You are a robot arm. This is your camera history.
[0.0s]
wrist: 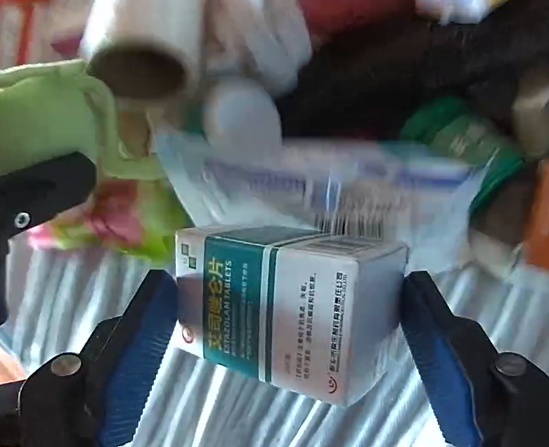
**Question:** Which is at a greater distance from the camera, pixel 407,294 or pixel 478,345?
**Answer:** pixel 407,294

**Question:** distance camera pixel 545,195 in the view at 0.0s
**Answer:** 15.8 cm

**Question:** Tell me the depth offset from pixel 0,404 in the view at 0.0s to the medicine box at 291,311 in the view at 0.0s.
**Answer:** 3.0 cm

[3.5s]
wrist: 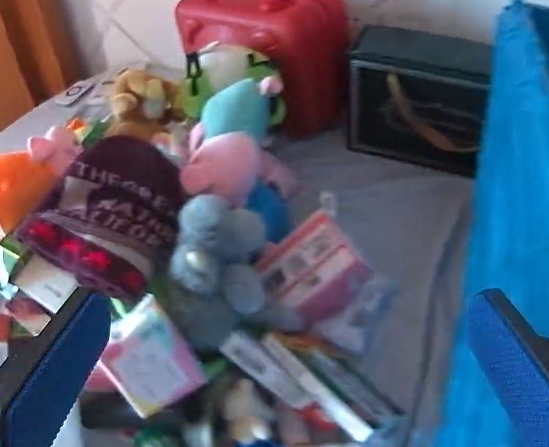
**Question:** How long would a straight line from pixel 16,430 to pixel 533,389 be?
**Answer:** 10.0 cm

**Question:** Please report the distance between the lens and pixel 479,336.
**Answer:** 10.2 cm

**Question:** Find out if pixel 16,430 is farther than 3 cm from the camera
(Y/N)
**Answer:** Y

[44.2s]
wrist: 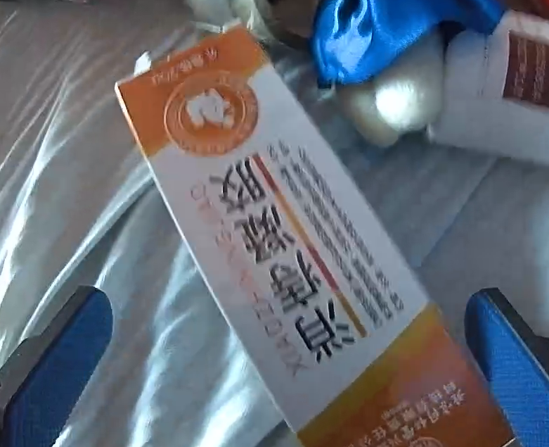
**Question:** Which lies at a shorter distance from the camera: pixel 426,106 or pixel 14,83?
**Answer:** pixel 426,106

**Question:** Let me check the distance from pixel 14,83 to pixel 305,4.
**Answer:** 14.5 cm

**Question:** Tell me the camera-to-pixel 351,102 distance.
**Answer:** 13.7 cm

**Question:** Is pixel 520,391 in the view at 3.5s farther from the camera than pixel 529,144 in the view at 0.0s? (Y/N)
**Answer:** N

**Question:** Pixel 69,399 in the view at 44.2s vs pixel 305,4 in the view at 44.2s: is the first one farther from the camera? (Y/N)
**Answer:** N

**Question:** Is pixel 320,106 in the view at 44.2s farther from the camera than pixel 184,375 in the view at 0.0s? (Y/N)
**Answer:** N

